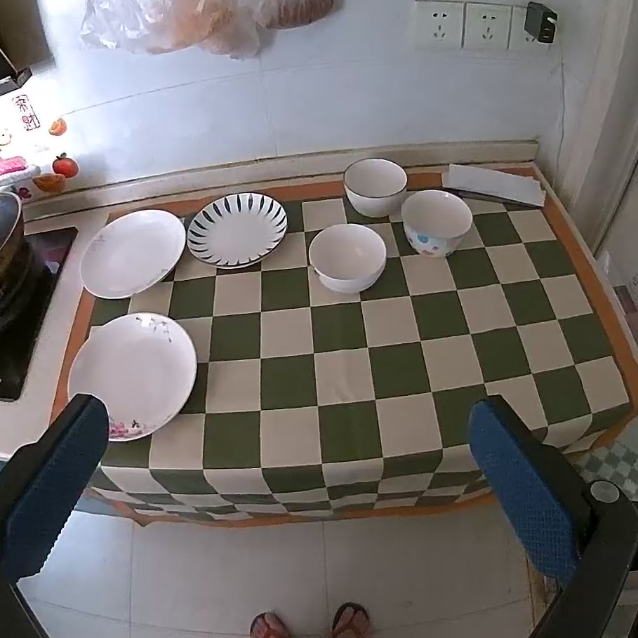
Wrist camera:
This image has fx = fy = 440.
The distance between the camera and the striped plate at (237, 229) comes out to 0.75 metres.
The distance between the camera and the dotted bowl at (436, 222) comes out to 0.67 metres.
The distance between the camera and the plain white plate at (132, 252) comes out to 0.75 metres.
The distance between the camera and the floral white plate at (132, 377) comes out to 0.58 metres.
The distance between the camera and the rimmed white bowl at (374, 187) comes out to 0.75 metres.
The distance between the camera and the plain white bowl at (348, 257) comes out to 0.66 metres.
